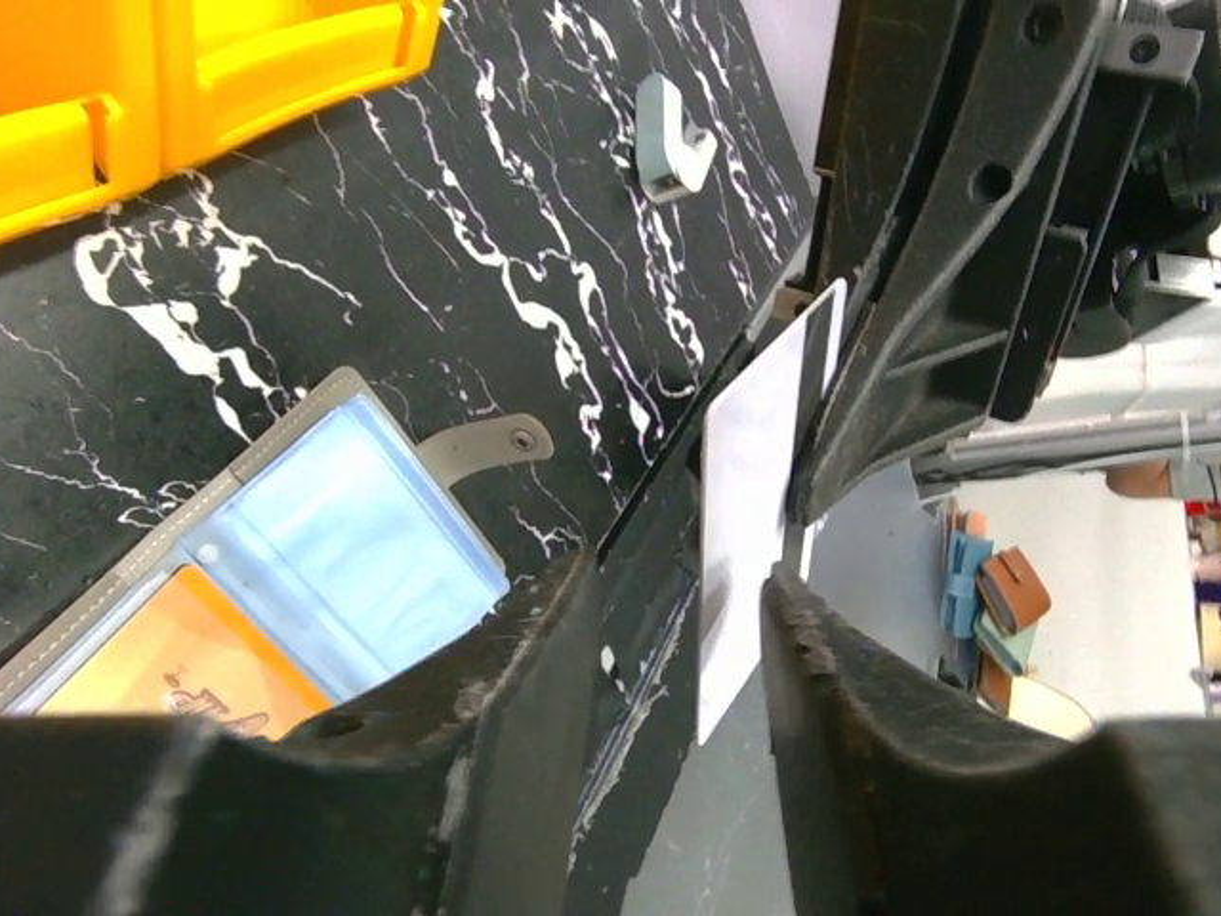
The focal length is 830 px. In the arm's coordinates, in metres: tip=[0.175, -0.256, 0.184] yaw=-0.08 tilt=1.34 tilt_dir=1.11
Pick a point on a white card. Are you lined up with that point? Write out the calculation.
White card: pixel (743, 518)
Where the gripper would land if lowered vertically: (672, 564)
Gap right in the image ~ 0.005 m
Gap up in the image ~ 0.008 m
Image right, in the arm's axes = (cos(yaw), sin(yaw)) = (cos(-0.08), sin(-0.08)) = (0.997, -0.080)
Image up, in the arm's axes = (-sin(yaw), cos(yaw)) = (0.080, 0.997)
Move = gap right * image right + gap up * image up = 0.005 * (0.997, -0.080) + 0.008 * (0.080, 0.997) = (0.006, 0.008) m
Goal = tip + move = (0.175, -0.256) + (0.006, 0.008) = (0.181, -0.248) m
Distance to move = sqrt(0.006**2 + 0.008**2) = 0.010 m
Lined up (within 0.02 m)? 0.010 < 0.02, so yes
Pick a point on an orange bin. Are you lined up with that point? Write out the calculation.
Orange bin: pixel (273, 58)
Where the gripper would land if lowered vertically: (672, 564)
Gap right in the image ~ -0.022 m
Gap up in the image ~ 0.151 m
Image right, in the arm's axes = (cos(yaw), sin(yaw)) = (cos(-0.08), sin(-0.08)) = (0.997, -0.080)
Image up, in the arm's axes = (-sin(yaw), cos(yaw)) = (0.080, 0.997)
Move = gap right * image right + gap up * image up = -0.022 * (0.997, -0.080) + 0.151 * (0.080, 0.997) = (-0.010, 0.152) m
Goal = tip + move = (0.175, -0.256) + (-0.010, 0.152) = (0.165, -0.104) m
Distance to move = sqrt((-0.010)**2 + 0.152**2) = 0.152 m
Lined up (within 0.02 m)? 0.152 >= 0.02, so no
